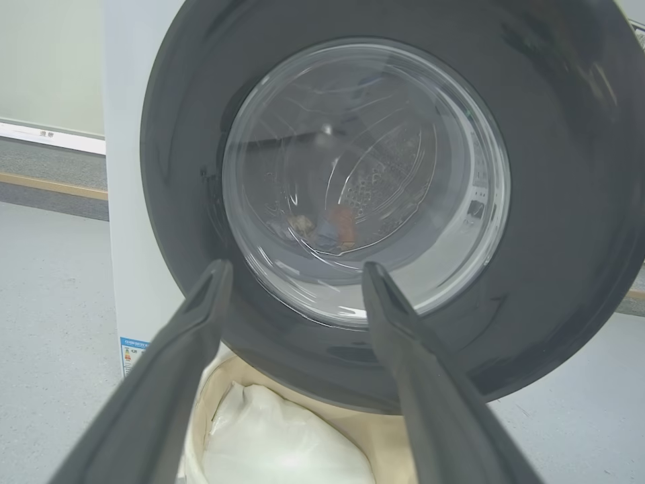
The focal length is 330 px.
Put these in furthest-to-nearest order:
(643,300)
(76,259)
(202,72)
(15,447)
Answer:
1. (643,300)
2. (76,259)
3. (15,447)
4. (202,72)

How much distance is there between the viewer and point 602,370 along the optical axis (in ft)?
3.196

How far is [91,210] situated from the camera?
3.618ft

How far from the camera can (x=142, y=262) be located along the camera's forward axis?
46.1cm

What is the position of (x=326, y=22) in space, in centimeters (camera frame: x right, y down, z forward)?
(0.4, -22.3, 32.8)

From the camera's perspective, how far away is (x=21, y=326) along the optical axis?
67.4 cm

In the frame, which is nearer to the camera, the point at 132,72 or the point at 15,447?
the point at 132,72

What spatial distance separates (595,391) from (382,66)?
102.6 centimetres

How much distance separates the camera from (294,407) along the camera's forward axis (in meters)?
0.546

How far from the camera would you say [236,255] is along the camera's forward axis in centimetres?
43.2

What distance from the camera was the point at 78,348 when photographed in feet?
2.178

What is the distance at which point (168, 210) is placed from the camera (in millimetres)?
392

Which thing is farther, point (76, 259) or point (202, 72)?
point (76, 259)

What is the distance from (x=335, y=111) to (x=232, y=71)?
5.06 inches

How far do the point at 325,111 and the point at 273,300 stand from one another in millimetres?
243

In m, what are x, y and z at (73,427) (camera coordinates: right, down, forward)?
(-0.420, 0.315, 0.530)

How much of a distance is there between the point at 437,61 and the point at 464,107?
6.4cm

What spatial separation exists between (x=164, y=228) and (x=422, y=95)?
1.144ft

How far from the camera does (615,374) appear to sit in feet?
3.187

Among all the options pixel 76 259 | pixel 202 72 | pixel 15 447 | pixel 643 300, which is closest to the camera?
pixel 202 72

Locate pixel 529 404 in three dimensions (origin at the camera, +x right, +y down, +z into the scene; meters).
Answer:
(0.491, 0.387, 0.807)

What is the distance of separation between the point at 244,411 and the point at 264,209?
0.318 m
